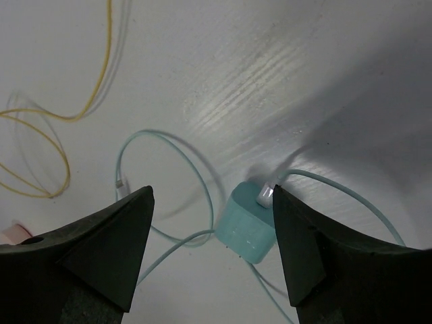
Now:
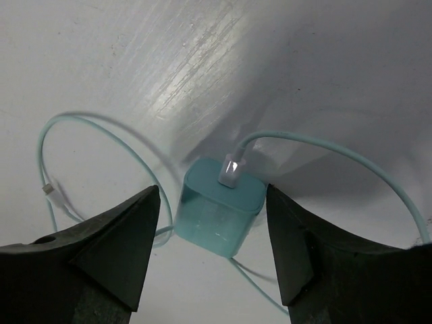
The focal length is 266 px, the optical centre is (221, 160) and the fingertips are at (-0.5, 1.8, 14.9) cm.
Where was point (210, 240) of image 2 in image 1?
[241, 246]
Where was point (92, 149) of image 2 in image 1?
[161, 159]
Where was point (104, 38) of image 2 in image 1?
[191, 84]
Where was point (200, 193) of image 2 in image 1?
[240, 207]
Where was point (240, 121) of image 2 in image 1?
[279, 159]
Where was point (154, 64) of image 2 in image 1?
[224, 108]
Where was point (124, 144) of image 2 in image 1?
[188, 159]
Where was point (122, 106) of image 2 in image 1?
[193, 132]
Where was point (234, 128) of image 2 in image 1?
[274, 163]
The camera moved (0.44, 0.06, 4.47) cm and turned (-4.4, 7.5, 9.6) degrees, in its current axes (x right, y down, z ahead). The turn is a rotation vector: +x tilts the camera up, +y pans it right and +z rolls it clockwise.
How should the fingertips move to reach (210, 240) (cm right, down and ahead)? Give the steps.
Match in image 1: (241, 246)
Lens distortion: small
With the camera's turn undone = (241, 246) rotated by (4.4, -7.5, -9.6) degrees = (218, 222)
Parallax in y = 222 - 240 = -18 px
Pixels from centre = 222 - 160 = 62 px
Depth = (focal length × move down - pixels from centre × move ahead) / parallax = (266 × 0.06 - 62 × 4.47) / (-18) = (15.96 - 277.14) / (-18) = -261.18 / (-18) = 14.5 cm
Right of the camera = (x - centre x) × depth / focal length = (210 - 221) × 14.5 / 266 = -0.6 cm
Down from the camera = (y - centre y) × depth / focal length = (240 - 160) × 14.5 / 266 = 4.4 cm
From the fingertips = (right, down, depth) - fingertips = (-0.6, 4.4, 14.5) - (-0.5, 1.8, 14.9) = (-0.1, 2.6, -0.4) cm
Between the fingers? maybe
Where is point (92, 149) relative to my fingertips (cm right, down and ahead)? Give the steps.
Match in image 1: (161, 159)
Lens distortion: small
With the camera's turn undone = (161, 159) rotated by (4.4, -7.5, -9.6) degrees = (122, 152)
Parallax in x = 122 - 92 = 30 px
Pixels from centre = 122 - 221 = -99 px
Depth = (focal length × move right - pixels from centre × move ahead) / parallax = (266 × 0.44 - (-99) × 4.47) / 30 = (117.04 - (-442.53)) / 30 = 559.57 / 30 = 18.7 cm
Right of the camera = (x - centre x) × depth / focal length = (92 - 221) × 18.7 / 266 = -9.1 cm
Down from the camera = (y - centre y) × depth / focal length = (149 - 160) × 18.7 / 266 = -0.8 cm
From the fingertips = (right, down, depth) - fingertips = (-9.1, -0.8, 18.7) - (-0.5, 1.8, 14.9) = (-8.6, -2.6, 3.8) cm
Between the fingers? no
